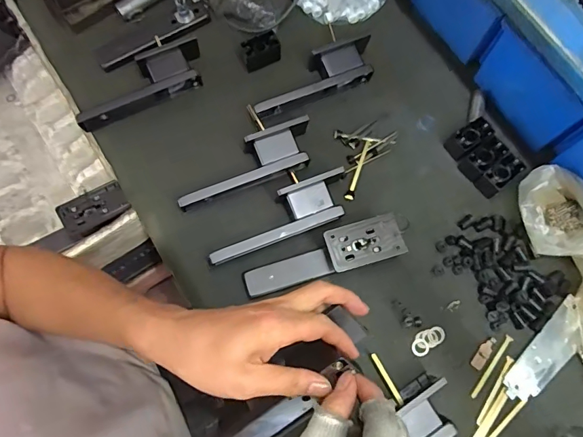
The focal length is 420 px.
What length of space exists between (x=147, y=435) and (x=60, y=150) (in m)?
0.429

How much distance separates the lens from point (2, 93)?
69.3 centimetres

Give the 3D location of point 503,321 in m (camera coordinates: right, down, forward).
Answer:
(0.247, 0.119, 0.489)

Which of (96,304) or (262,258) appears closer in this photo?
(96,304)

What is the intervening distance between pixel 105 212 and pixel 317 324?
0.361m

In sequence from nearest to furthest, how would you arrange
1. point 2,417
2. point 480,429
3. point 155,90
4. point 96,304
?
point 2,417, point 96,304, point 480,429, point 155,90

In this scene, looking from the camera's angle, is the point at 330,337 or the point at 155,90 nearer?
the point at 330,337

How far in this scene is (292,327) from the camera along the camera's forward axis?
32.7cm

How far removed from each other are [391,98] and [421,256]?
0.228m

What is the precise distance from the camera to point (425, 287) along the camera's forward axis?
1.641 ft

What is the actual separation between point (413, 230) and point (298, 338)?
0.841ft

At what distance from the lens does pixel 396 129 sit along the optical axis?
1.867 feet

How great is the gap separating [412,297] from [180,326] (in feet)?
0.924

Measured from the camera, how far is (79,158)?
0.624 meters

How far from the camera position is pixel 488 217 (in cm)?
52.2

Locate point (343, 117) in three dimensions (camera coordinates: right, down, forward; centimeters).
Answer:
(7.0, -13.7, 56.9)

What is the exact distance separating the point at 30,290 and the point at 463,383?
462mm

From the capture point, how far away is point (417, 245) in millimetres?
516

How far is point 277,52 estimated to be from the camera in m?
0.584

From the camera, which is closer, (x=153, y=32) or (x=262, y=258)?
(x=262, y=258)

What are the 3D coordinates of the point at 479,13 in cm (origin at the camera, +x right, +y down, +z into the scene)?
(22.9, -25.0, 51.3)

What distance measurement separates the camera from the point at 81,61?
57.9cm

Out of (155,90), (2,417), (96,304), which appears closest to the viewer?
(2,417)
